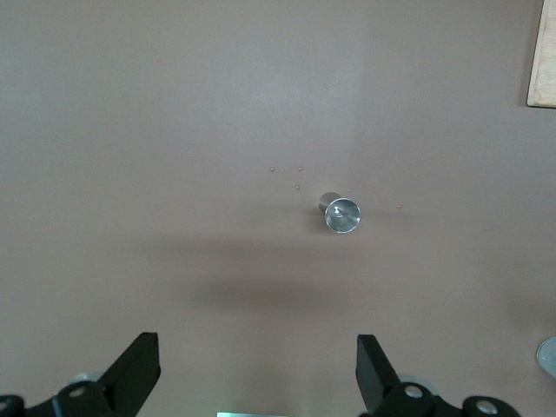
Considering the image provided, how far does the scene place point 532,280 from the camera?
0.609m

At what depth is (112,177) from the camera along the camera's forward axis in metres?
0.552

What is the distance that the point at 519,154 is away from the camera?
22.27 inches

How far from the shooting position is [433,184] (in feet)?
1.874

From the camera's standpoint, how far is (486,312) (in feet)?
2.029

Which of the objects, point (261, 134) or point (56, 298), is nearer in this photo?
point (261, 134)

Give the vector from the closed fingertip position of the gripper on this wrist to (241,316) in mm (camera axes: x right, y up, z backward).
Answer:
(-60, -125, -439)

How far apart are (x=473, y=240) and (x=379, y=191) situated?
19.5cm

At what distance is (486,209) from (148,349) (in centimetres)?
60.6

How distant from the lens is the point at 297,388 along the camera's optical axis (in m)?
0.633

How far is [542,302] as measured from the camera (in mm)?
617

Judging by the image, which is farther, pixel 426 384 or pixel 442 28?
pixel 426 384

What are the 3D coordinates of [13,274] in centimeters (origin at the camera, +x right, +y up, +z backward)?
(-46.1, -10.7, -57.4)

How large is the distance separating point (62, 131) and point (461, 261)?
0.713 meters

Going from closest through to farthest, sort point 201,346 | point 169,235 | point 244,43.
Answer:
point 244,43, point 169,235, point 201,346

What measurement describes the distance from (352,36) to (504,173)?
0.344 meters

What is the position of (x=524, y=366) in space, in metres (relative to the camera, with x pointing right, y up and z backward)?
(0.466, -0.295, -0.640)

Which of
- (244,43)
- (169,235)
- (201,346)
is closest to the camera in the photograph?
(244,43)

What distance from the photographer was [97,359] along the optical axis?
1.996 ft

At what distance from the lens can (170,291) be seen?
23.24 inches

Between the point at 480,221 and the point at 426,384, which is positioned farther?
the point at 426,384

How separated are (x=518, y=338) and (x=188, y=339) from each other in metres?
0.615

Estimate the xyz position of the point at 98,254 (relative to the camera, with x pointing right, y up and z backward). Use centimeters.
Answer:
(-31.3, -7.2, -57.4)

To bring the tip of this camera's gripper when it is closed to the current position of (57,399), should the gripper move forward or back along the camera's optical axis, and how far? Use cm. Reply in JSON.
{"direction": "back", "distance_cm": 6.6}

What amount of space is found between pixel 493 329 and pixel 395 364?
0.193 meters

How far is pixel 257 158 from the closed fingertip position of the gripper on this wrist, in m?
0.420

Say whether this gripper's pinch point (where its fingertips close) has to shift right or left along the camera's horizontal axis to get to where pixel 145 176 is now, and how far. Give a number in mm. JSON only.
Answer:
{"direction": "left", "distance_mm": 213}
